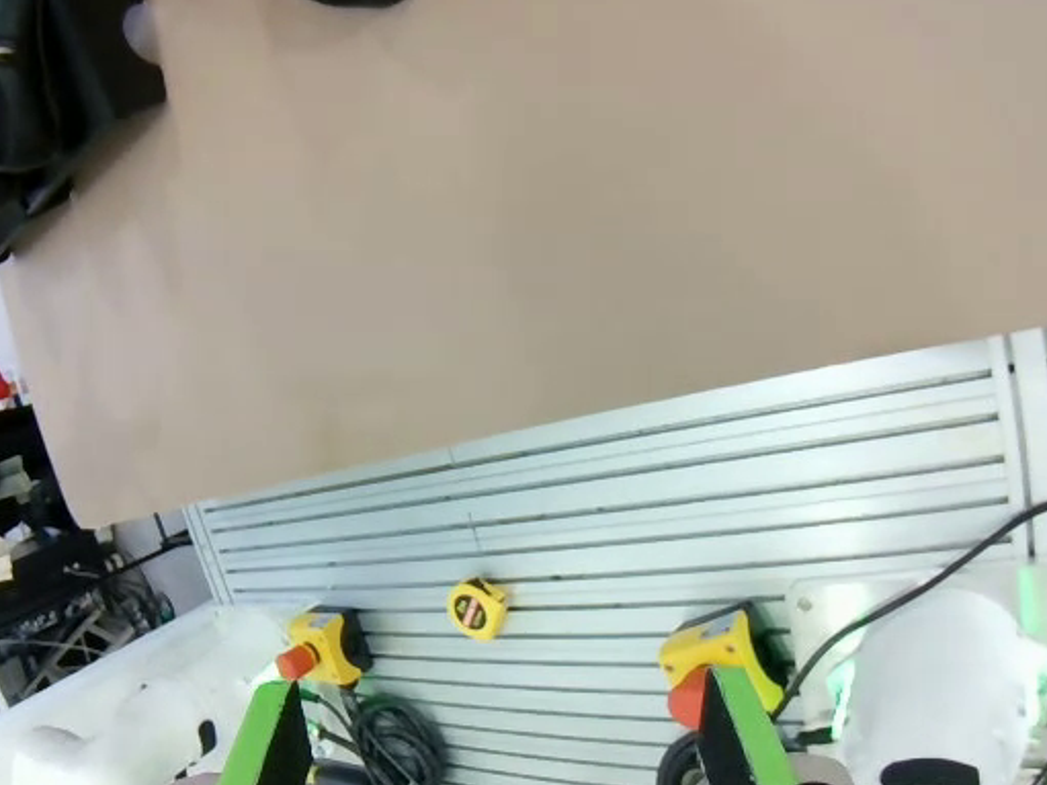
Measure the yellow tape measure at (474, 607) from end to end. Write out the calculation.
Real size: about 6.1 cm
Edge pixels: (449, 595), (503, 621)
Size in pixels = sqrt((503 - 449)^2 + (621 - 595)^2) = 60 px
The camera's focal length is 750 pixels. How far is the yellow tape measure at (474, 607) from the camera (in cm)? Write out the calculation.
Distance from the camera = focal length * real size / size in pixels = 750 * 6.1 / 60 = 76.2 cm
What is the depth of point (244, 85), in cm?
51.1
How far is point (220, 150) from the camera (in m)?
0.55
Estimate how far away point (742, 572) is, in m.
0.57
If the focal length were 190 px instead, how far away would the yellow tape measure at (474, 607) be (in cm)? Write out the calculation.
Distance from the camera = focal length * real size / size in pixels = 190 * 6.1 / 60 = 19.3 cm
